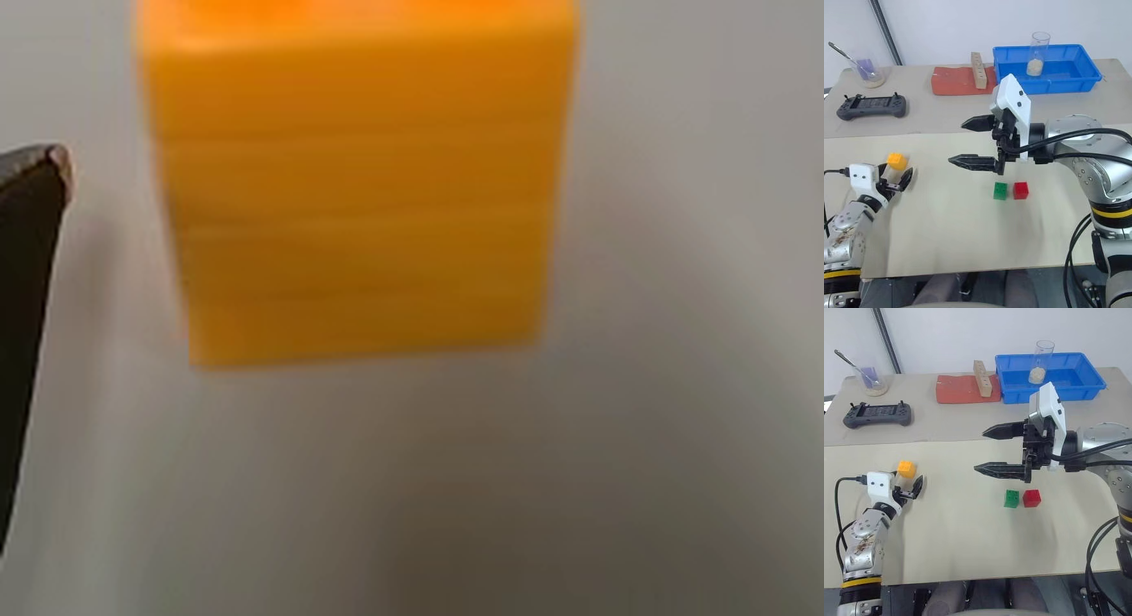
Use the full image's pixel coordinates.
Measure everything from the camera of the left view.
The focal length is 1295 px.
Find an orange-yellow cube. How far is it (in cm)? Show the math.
Position in the image: (350, 63)
Edges: (143, 73), (579, 53)
Apparent span = √((579 − 143)² + (73 − 53)²) = 436 px
True span ≈ 3.1 cm
Distance from the camera = focal length × true span / apparent span = 1295 × 3.1 / 436 = 9.2 cm
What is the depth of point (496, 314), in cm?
11.5
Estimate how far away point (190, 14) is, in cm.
9.4
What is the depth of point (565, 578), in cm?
10.1
